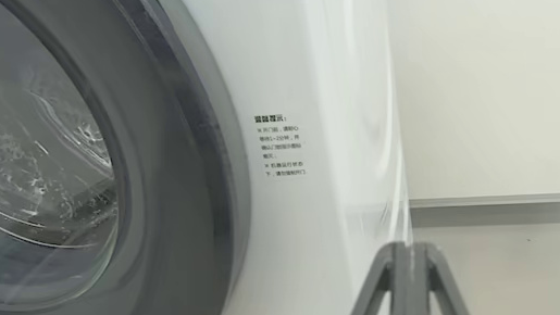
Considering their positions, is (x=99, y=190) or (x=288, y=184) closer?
(x=288, y=184)

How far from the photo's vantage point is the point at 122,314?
41.1cm

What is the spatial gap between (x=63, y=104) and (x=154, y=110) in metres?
0.127

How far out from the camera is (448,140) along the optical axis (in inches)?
36.93

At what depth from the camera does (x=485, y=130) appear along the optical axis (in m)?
0.907

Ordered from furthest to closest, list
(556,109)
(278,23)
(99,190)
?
1. (556,109)
2. (99,190)
3. (278,23)

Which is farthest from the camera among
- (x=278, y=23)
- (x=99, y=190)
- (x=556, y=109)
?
(x=556, y=109)

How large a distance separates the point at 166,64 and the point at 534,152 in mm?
775

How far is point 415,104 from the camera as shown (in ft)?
3.040

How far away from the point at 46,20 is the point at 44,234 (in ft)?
0.681

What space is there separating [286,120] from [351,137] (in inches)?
2.41

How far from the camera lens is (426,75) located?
0.896 metres

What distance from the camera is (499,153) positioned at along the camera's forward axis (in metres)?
0.918

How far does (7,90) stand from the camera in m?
0.434

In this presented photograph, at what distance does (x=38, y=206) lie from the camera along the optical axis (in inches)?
18.59

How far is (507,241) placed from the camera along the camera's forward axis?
0.942 meters

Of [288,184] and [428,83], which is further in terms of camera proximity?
[428,83]

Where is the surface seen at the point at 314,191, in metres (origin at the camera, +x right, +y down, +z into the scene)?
(0.023, 0.023, 0.361)

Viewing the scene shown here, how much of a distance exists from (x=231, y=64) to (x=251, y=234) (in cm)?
12.1

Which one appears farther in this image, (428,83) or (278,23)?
(428,83)

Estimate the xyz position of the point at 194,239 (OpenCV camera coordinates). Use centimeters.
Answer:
(-5.4, 5.2, 35.4)

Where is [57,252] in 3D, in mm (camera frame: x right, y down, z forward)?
(-182, 80, 477)

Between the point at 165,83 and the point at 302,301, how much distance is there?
0.626 feet
